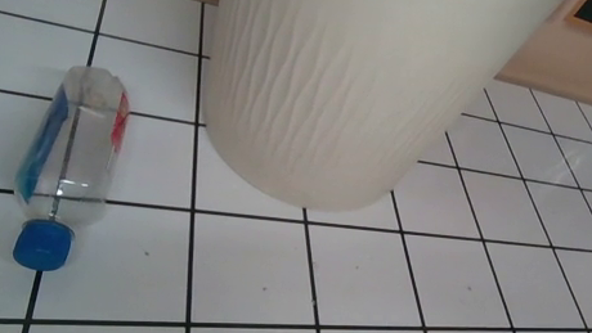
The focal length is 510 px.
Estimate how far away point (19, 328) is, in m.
0.320
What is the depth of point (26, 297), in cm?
33.2
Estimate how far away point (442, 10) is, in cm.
29.8
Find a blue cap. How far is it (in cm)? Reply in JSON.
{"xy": [44, 247], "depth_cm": 32.0}
